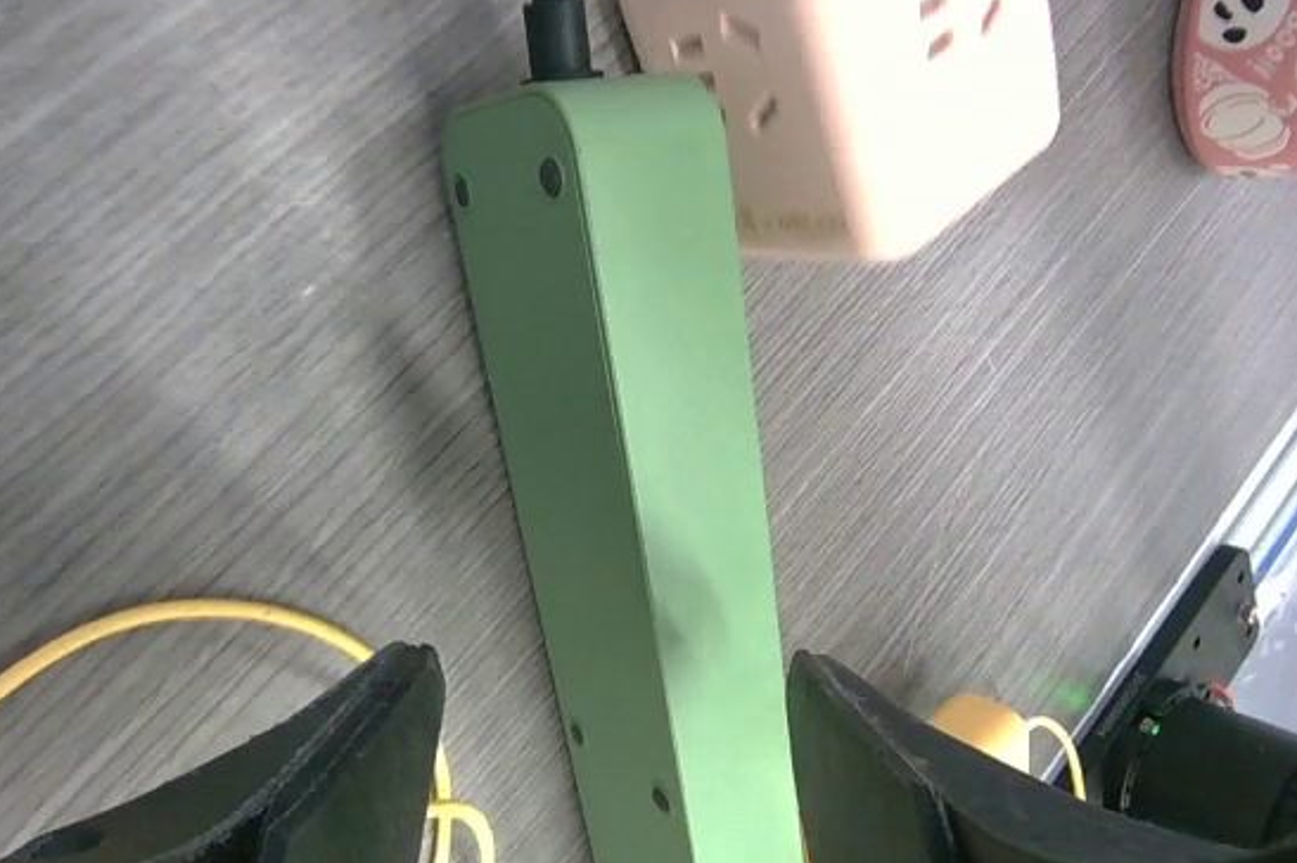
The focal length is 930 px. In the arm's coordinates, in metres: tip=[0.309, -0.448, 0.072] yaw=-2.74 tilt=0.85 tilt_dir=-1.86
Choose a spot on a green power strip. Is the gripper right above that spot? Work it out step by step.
Green power strip: pixel (591, 188)
Going straight down, the gripper lands at: (459, 584)
Offset right in the image ≈ -0.001 m
Offset up in the image ≈ 0.071 m
Image right, in the arm's axes = (cos(yaw), sin(yaw)) = (cos(-2.74), sin(-2.74)) = (-0.920, -0.391)
Image up, in the arm's axes = (-sin(yaw), cos(yaw)) = (0.391, -0.920)
Move = offset right × image right + offset up × image up = -0.001 × (-0.920, -0.391) + 0.071 × (0.391, -0.920) = (0.029, -0.065) m
Goal = tip + move = (0.309, -0.448) + (0.029, -0.065) = (0.338, -0.513) m
Distance to move = √(0.029² + (-0.065)²) = 0.071 m
Lined up (within 0.02 m)? 0.071 ≥ 0.02, so no
